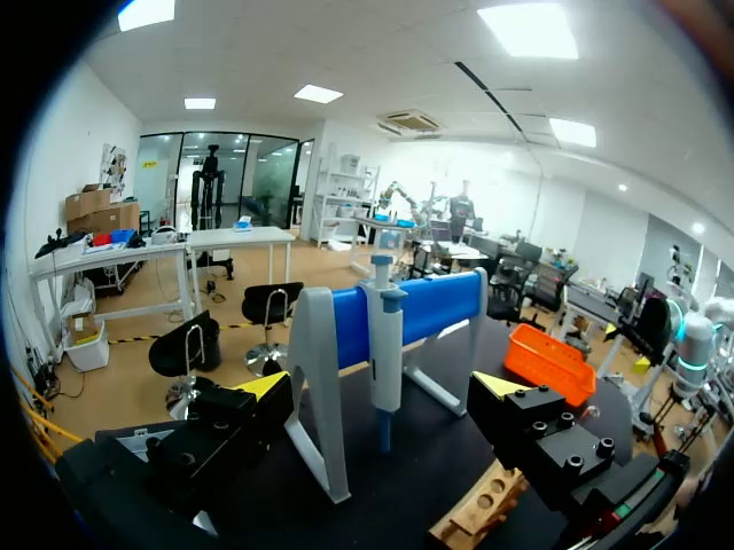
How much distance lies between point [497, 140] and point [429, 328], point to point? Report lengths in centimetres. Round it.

434 centimetres

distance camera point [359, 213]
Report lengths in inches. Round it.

193 inches

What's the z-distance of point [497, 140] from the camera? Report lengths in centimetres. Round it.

322 centimetres

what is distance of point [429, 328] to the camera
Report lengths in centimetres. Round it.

28 centimetres

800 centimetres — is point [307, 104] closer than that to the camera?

Yes

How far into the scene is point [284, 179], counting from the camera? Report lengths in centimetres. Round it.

510 centimetres

